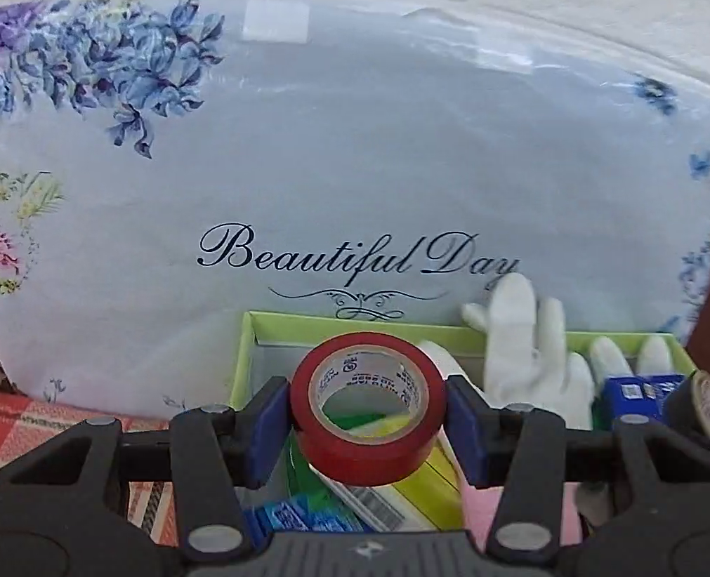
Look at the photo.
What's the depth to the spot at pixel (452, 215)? roughly 26.1 cm
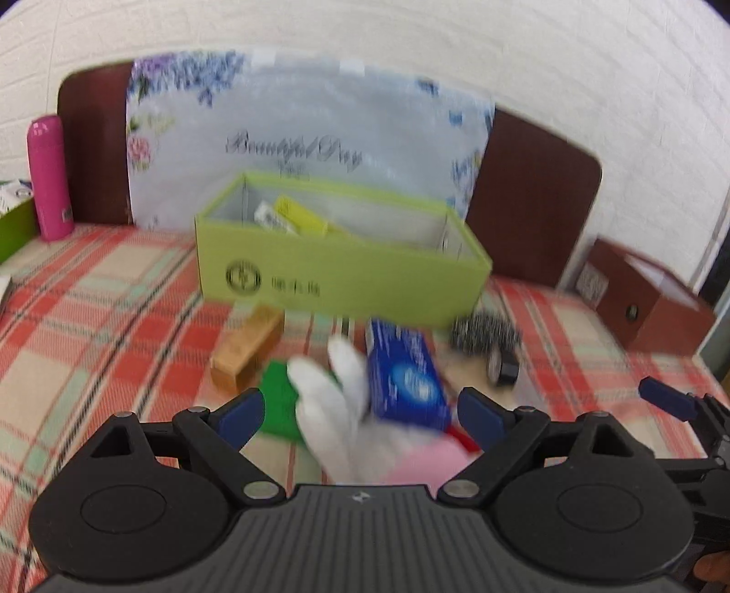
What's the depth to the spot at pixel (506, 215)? roughly 44.1 cm
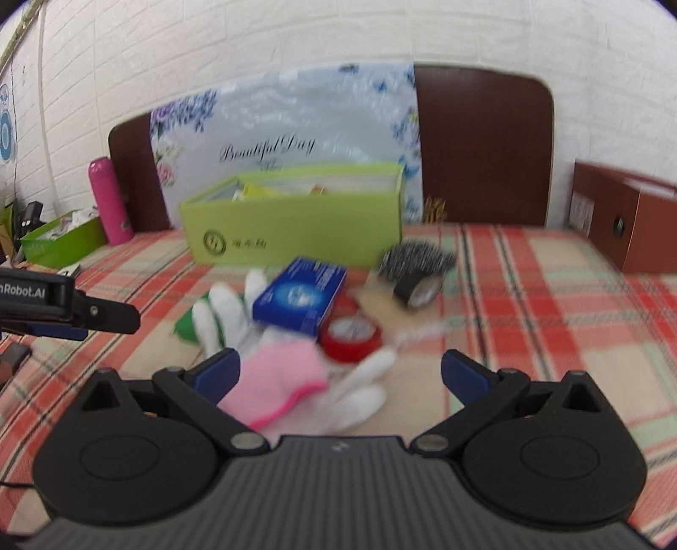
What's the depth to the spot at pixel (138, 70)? roughly 44.8 cm
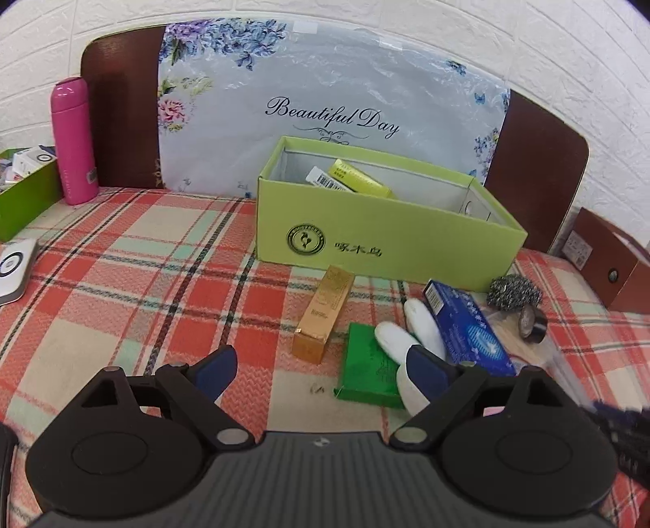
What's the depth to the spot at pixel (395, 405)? roughly 19.6 cm
